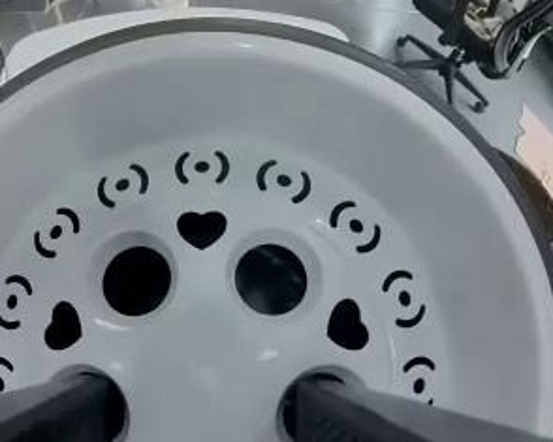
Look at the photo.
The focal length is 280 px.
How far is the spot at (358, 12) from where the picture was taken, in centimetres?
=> The camera is 200 centimetres from the spot at (358, 12).
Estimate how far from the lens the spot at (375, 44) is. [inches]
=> About 72 inches from the camera.
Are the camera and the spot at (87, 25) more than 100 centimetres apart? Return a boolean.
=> False
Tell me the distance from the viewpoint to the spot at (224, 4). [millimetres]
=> The camera is 1853 millimetres from the spot at (224, 4).
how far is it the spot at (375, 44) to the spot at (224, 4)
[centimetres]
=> About 110 centimetres, straight-line.
